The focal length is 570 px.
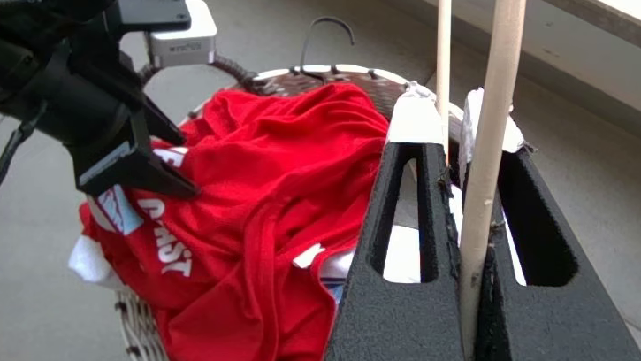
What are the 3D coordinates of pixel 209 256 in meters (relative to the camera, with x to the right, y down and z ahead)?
(-0.077, 0.053, 0.435)

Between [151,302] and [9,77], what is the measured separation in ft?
0.67

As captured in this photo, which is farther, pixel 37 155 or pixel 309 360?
pixel 37 155

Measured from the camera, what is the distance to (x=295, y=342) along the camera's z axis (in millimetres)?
454

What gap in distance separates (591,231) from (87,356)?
72.7 centimetres

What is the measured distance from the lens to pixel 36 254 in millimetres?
962

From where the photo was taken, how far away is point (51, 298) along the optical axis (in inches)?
36.80

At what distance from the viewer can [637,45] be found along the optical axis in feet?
1.82

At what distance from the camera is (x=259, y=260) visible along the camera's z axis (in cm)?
43.5

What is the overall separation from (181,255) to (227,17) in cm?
64.1

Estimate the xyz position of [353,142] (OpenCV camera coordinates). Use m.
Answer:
(0.028, -0.032, 0.483)

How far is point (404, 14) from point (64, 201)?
612mm

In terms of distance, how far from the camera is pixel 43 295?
36.99 inches

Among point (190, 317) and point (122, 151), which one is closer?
point (122, 151)

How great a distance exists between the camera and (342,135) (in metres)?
0.50

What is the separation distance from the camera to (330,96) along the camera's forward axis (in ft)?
1.67

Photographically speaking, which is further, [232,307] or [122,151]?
[232,307]

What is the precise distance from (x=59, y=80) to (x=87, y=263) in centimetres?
25.1

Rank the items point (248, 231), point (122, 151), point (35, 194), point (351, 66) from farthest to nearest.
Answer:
point (35, 194), point (351, 66), point (248, 231), point (122, 151)

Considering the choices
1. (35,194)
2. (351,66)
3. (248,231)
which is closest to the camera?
(248,231)

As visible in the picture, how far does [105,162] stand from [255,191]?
4.72 inches

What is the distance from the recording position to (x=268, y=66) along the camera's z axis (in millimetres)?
946

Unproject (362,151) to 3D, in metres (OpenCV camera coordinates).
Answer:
(0.035, -0.024, 0.472)
